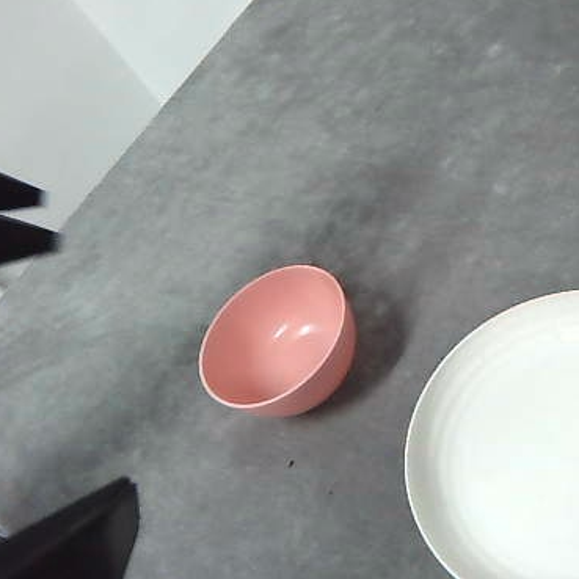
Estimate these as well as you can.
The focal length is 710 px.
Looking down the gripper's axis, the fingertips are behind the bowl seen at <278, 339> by 40.4 centimetres.
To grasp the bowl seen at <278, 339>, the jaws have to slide left.
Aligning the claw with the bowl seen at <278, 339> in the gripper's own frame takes 9.2 centimetres to the left and 13.4 centimetres down.
